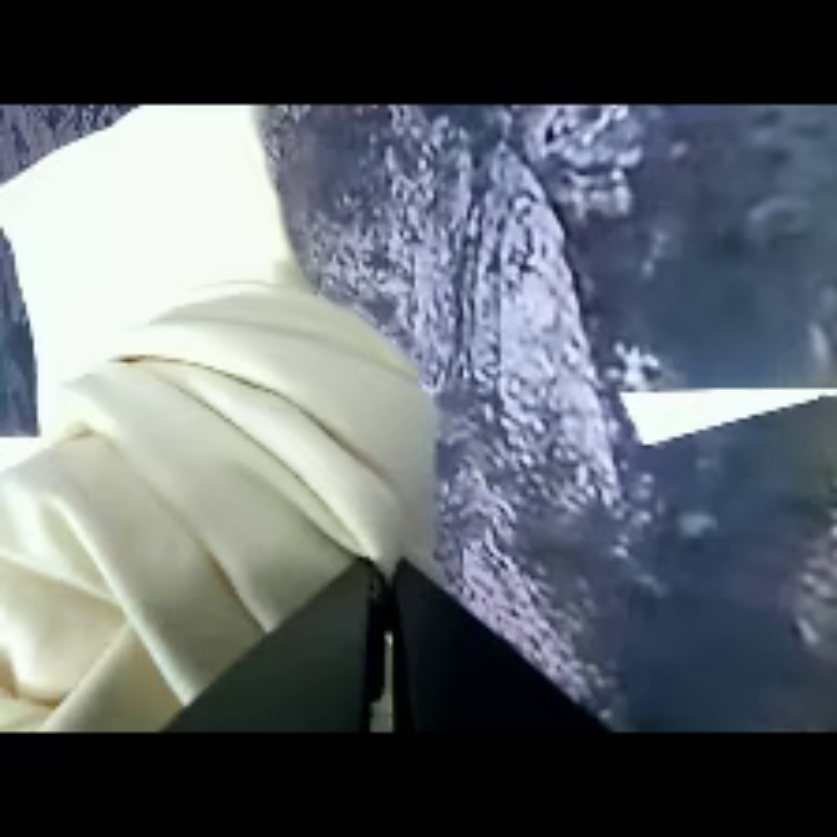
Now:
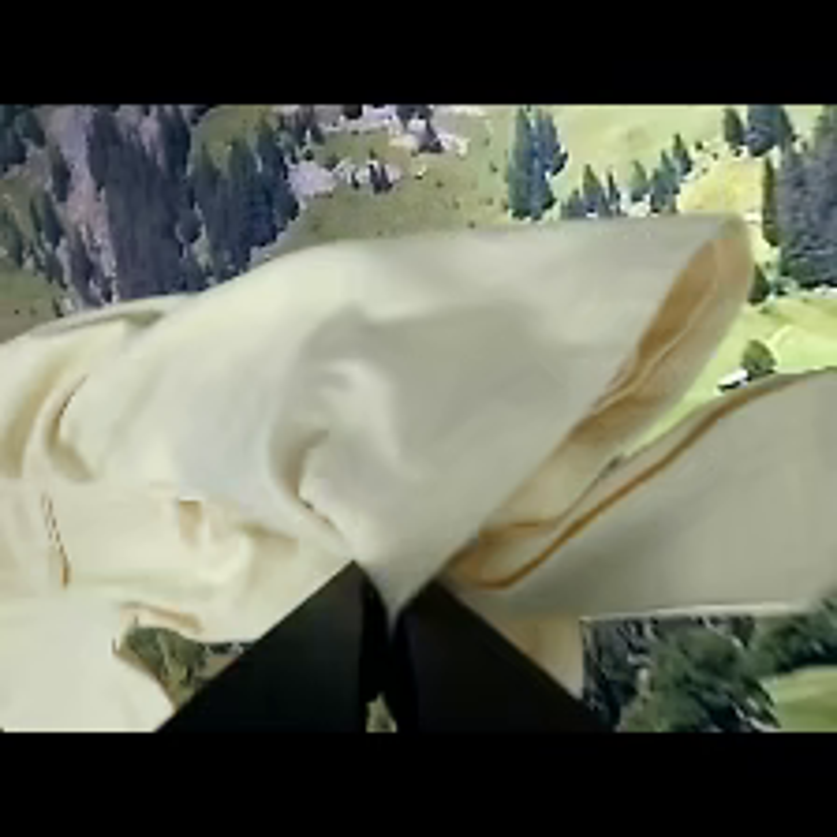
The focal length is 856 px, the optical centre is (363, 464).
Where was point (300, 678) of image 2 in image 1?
on the gripper
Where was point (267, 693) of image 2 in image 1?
on the gripper
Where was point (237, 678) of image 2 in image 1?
on the gripper
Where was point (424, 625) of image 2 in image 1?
on the gripper
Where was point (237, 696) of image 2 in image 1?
on the gripper
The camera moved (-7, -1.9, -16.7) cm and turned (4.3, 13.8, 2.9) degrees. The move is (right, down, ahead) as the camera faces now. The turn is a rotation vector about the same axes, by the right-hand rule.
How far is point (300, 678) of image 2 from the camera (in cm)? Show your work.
In image 1: it moves with the camera, so can't triangulate
Depth ≈ 14.1 cm
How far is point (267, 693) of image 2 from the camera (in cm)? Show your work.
In image 1: it moves with the camera, so can't triangulate
Depth ≈ 13.5 cm
